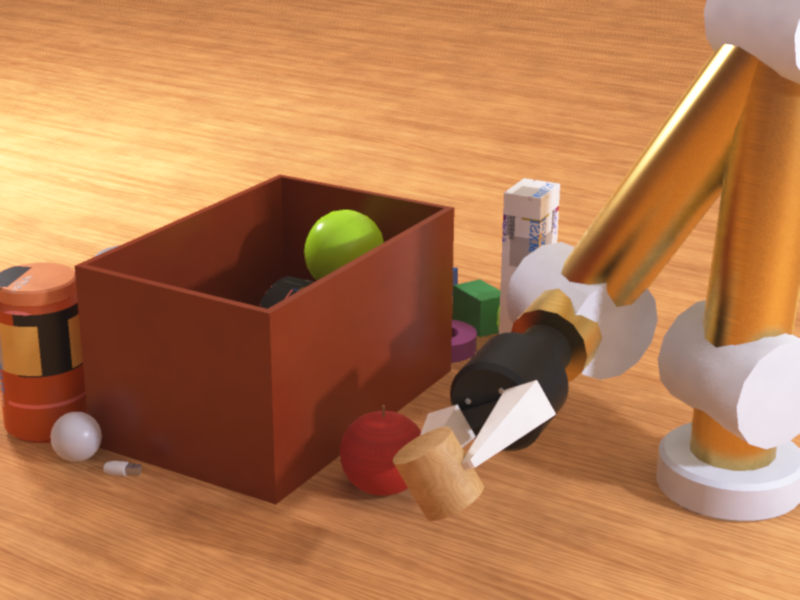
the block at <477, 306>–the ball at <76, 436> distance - 0.46m
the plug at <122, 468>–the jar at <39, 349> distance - 0.13m
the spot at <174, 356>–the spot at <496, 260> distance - 0.61m
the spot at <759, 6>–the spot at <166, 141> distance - 1.28m
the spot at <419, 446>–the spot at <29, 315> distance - 0.38m
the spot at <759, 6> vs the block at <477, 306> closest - The spot at <759, 6>
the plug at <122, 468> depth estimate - 1.20m
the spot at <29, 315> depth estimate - 1.21m
